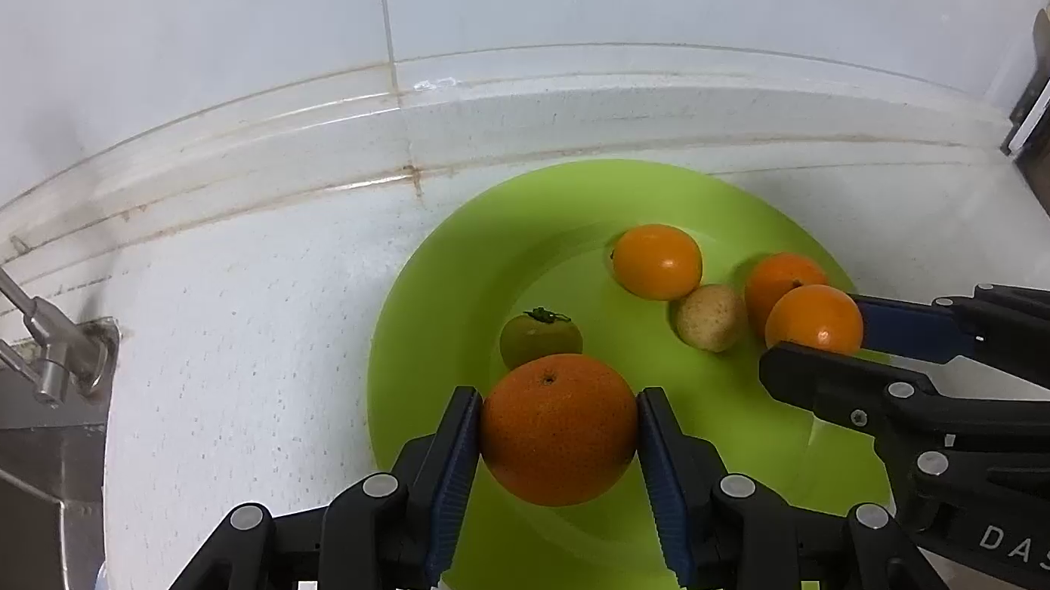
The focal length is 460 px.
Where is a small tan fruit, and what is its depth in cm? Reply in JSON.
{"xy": [712, 318], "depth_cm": 17.2}
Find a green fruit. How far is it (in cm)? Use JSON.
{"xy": [540, 333], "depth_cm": 15.8}
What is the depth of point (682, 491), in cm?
7.7
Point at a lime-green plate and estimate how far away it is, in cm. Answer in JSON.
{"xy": [578, 581], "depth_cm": 12.4}
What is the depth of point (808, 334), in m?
0.127
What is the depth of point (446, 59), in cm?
20.7
